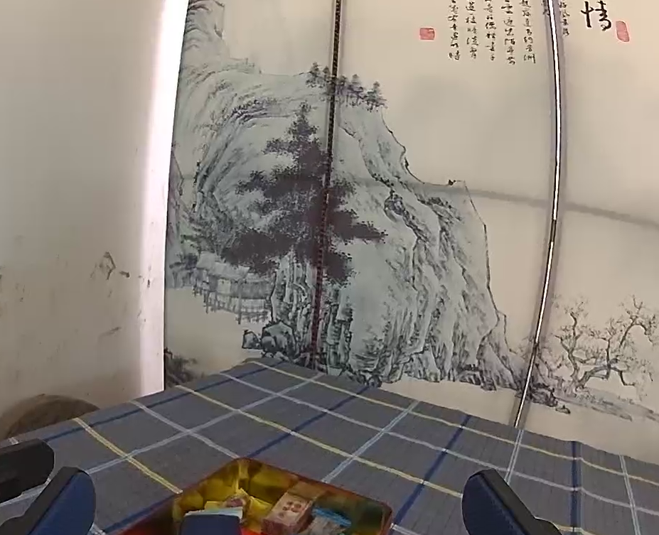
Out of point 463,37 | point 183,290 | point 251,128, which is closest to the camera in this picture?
point 463,37

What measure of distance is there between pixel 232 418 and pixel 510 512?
0.61 meters

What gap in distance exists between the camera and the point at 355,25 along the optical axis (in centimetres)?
94.5

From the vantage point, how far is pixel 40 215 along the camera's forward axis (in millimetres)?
927

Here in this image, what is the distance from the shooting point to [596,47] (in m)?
0.74

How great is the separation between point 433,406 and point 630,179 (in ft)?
2.02

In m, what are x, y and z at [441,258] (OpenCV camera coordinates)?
(0.234, -0.024, 0.901)

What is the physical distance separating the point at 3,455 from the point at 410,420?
0.67 meters

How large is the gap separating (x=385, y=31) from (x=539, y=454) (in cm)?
92.3

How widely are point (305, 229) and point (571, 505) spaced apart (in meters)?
0.79

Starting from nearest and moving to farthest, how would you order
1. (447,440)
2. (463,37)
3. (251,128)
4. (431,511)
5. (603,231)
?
(431,511)
(447,440)
(603,231)
(463,37)
(251,128)

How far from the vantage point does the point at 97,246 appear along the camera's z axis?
1094 mm

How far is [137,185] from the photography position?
3.896ft

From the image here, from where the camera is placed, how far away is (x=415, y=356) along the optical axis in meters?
0.93

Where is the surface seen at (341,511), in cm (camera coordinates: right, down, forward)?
(1.7, 23.7, 38.4)

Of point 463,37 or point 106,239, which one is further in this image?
point 106,239

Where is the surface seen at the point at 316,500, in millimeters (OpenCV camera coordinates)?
(-9, 232, 395)

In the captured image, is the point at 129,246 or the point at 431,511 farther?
the point at 129,246

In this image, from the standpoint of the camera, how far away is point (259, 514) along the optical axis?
0.39 metres

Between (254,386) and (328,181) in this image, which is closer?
(254,386)

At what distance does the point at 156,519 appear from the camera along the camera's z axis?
1.002 feet

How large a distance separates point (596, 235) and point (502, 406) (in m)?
0.41

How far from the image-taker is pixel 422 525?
1.337 feet
